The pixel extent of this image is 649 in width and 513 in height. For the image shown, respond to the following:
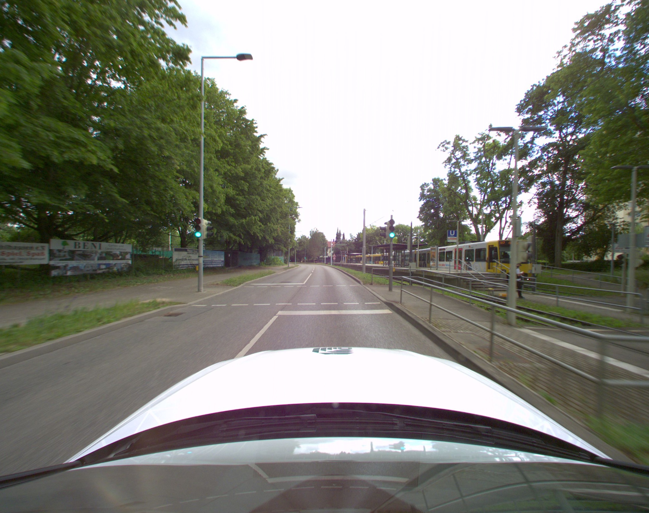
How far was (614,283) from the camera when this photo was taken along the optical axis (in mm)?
16072

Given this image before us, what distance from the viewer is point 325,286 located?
13.2m

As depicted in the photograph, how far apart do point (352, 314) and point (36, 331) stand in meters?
6.37

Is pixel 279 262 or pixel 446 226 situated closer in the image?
pixel 446 226

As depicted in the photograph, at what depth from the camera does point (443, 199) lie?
39.8 metres

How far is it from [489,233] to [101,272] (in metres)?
40.9

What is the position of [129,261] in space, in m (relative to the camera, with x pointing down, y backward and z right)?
(0.38, -13.72, -11.28)

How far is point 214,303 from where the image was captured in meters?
8.52

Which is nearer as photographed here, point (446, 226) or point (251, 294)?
point (251, 294)

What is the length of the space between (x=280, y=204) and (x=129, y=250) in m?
12.6

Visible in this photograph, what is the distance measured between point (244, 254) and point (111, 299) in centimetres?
2491

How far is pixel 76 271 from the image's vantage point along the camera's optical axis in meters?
10.8

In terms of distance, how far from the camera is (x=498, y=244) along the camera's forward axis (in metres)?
18.2

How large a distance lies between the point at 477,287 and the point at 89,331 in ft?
55.6

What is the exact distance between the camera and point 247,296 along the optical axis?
1012 cm

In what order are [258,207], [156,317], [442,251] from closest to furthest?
[156,317] < [258,207] < [442,251]

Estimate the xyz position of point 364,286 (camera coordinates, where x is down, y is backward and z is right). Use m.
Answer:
(1.62, -12.84, 1.86)

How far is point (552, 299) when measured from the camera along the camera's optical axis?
456 inches

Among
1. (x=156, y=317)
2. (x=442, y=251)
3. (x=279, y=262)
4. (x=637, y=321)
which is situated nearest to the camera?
(x=156, y=317)

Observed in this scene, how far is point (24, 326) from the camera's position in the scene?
4875 millimetres

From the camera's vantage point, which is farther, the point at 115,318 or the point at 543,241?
the point at 543,241

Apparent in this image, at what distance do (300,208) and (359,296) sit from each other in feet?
111

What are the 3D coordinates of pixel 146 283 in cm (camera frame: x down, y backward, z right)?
(144, -1235, -930)
